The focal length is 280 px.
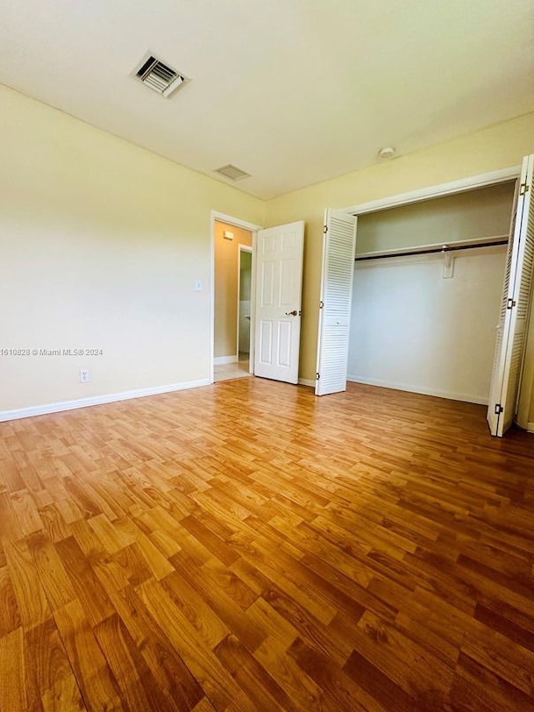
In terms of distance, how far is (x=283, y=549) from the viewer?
1.15 m

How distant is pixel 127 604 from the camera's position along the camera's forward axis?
3.01ft

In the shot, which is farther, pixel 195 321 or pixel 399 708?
pixel 195 321

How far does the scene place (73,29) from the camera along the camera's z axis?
1.70 meters

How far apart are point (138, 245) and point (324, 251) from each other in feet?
6.63

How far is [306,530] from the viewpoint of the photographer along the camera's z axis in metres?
1.25

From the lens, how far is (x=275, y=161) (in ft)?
10.3

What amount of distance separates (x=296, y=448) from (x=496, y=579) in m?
1.17

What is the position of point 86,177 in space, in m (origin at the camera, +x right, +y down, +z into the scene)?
(-1.64, -1.62, 2.57)

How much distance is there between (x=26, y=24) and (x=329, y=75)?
74.7 inches

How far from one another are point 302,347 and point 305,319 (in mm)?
390

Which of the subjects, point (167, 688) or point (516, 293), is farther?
point (516, 293)

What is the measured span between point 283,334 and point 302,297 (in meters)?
0.56

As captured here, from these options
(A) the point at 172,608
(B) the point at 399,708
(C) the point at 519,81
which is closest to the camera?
(B) the point at 399,708

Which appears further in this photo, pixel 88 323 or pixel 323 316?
pixel 323 316

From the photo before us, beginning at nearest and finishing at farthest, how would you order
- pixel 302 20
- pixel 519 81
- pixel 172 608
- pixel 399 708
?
pixel 399 708
pixel 172 608
pixel 302 20
pixel 519 81

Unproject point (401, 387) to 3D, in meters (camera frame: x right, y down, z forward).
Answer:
(1.80, 0.42, 3.80)

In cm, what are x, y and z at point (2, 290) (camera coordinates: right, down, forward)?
(-207, -51, 224)

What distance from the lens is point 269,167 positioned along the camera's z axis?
327 centimetres

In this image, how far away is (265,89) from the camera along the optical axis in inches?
83.2

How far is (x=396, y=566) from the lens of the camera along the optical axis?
1082mm

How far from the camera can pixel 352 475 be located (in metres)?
1.68

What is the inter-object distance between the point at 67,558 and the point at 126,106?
310 cm
